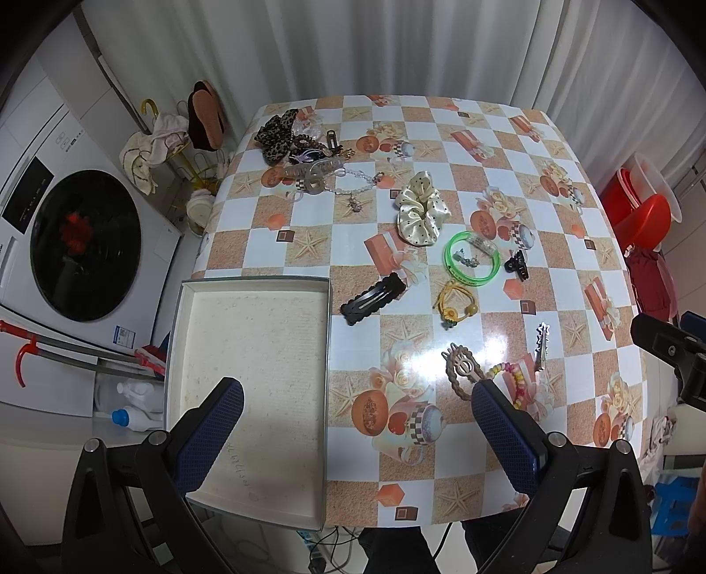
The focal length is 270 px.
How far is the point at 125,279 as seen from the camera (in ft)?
2.377

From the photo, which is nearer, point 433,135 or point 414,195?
point 414,195

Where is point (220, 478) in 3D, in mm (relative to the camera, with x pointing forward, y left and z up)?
(259, 171, -223)

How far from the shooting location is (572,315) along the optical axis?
0.303 meters

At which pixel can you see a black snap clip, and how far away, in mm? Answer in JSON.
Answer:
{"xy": [373, 298], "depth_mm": 328}

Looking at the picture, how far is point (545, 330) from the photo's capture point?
30.0cm

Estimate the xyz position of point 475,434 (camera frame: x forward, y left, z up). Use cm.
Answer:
(26.9, -13.9, -15.4)

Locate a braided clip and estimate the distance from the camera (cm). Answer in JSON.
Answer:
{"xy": [461, 371], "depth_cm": 29.4}

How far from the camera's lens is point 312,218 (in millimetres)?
379

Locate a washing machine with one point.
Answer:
(75, 239)

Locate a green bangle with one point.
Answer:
(475, 262)

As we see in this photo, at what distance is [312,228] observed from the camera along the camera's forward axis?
1.221 feet

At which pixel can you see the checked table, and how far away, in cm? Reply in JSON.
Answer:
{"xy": [441, 133], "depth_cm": 43.5}

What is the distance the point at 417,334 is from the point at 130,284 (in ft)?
3.331

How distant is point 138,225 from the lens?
0.758m

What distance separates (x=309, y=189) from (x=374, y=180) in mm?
101

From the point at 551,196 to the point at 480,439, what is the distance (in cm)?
42.2

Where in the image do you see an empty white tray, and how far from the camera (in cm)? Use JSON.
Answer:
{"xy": [256, 380], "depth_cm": 30.1}

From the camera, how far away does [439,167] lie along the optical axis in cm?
40.2

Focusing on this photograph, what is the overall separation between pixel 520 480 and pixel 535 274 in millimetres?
348

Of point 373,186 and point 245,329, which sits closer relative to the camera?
point 245,329

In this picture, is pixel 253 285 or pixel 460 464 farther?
pixel 253 285

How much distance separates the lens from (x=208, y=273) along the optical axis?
1.173 ft
